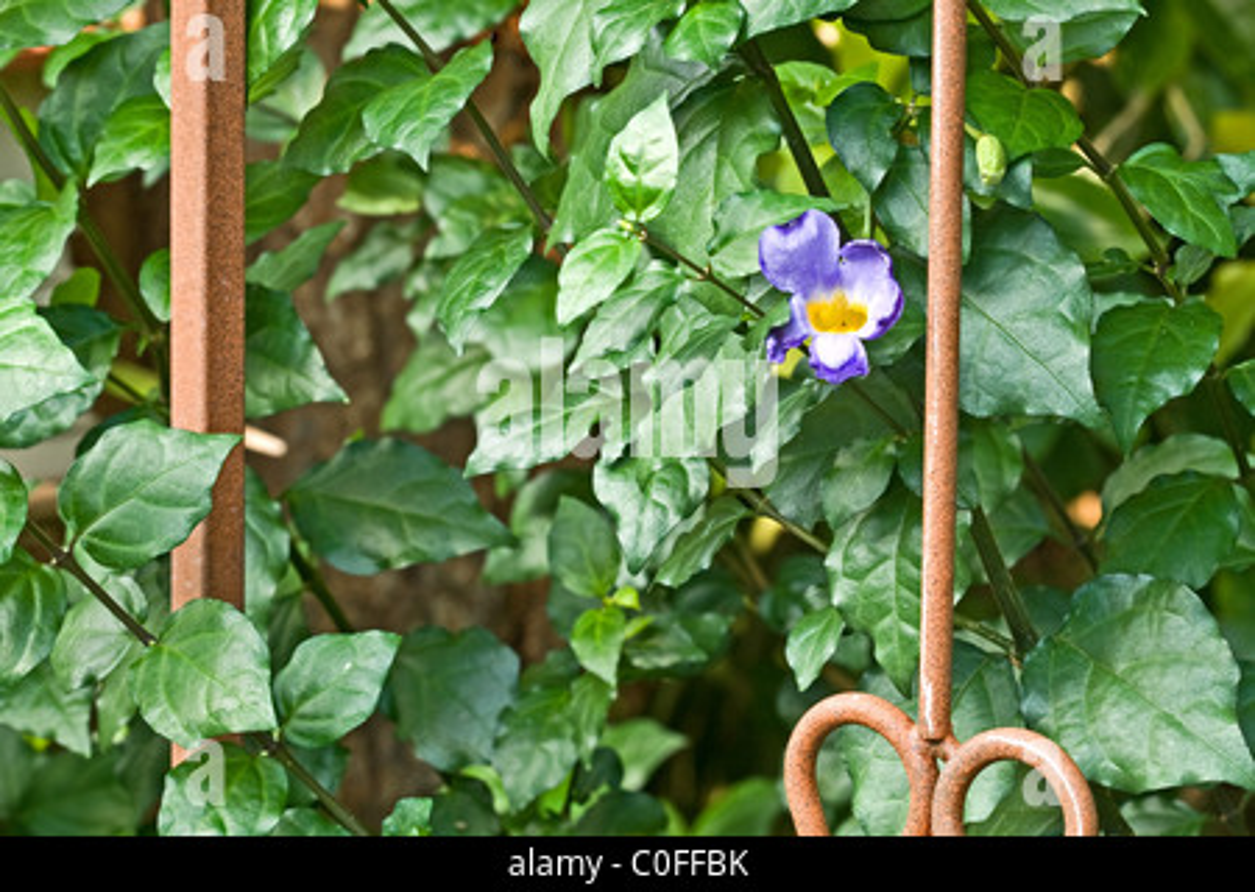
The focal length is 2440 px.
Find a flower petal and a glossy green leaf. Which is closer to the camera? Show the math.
Flower petal: at (871, 285), depth ~ 69.8 cm
Glossy green leaf: at (389, 508), depth ~ 88.1 cm
Comparison: 69.8 < 88.1
Answer: flower petal
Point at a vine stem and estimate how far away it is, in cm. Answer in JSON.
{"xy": [151, 639], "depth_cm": 78.1}
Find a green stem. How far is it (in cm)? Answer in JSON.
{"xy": [787, 121], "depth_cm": 75.7}
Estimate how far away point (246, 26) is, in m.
0.779
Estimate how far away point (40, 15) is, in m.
0.786
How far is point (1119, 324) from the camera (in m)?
0.764
